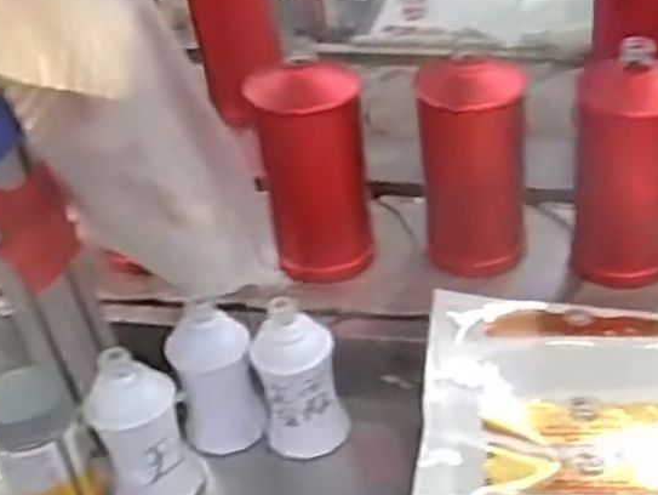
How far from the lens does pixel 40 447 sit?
0.60 m

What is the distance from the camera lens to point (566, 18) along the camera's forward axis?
123.7 cm

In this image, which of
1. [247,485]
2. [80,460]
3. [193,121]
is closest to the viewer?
[193,121]

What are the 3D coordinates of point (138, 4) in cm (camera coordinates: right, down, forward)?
(-9.7, -12.6, 52.6)

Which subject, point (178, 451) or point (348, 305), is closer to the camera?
point (178, 451)

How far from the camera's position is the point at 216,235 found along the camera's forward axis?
565mm

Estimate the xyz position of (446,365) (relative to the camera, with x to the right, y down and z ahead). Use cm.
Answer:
(8.0, 8.1, 61.8)

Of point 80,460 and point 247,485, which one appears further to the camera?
point 247,485

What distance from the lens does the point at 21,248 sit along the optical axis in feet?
2.04

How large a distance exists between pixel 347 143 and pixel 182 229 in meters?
0.23

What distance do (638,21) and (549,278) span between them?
0.914ft

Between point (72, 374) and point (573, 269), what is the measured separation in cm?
40.3

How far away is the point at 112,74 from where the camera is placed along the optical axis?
529 millimetres

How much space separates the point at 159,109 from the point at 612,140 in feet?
1.13

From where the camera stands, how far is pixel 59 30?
510 mm

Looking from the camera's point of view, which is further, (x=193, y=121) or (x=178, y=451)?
(x=178, y=451)

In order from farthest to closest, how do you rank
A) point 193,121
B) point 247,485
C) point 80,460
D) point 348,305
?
point 348,305
point 247,485
point 80,460
point 193,121

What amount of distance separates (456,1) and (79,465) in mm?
946

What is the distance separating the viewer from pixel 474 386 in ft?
1.93

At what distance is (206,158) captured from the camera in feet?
1.82

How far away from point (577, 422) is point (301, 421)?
0.643 feet

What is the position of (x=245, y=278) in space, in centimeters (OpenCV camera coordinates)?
(-5.0, 2.0, 58.2)

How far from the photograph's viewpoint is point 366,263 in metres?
0.83
